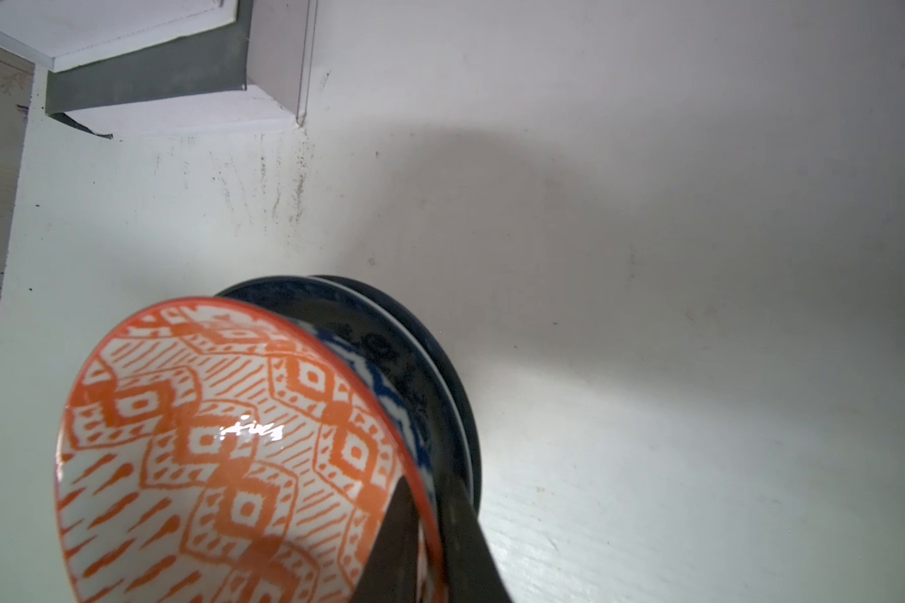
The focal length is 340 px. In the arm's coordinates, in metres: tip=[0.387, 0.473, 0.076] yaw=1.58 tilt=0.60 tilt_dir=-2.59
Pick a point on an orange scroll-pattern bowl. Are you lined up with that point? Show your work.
Orange scroll-pattern bowl: at (233, 459)
Where the gripper would land if it went straight down: (471, 423)
Error right in the image: about -0.084 m
Error up in the image: about -0.007 m
Image right, in the arm's axes = (cos(yaw), sin(yaw)) = (cos(1.58), sin(1.58)) = (-0.009, 1.000)
Image up, in the arm's axes = (-sin(yaw), cos(yaw)) = (-1.000, -0.009)
Move = error right * image right + error up * image up = -0.084 * (-0.009, 1.000) + (-0.007) * (-1.000, -0.009) = (0.008, -0.084) m
Goal = tip + move = (0.387, 0.473) + (0.008, -0.084) = (0.395, 0.389) m
Distance to move = sqrt(0.008^2 + (-0.084)^2) = 0.084 m
Lined up (within 0.02 m)? 0.084 >= 0.02, so no
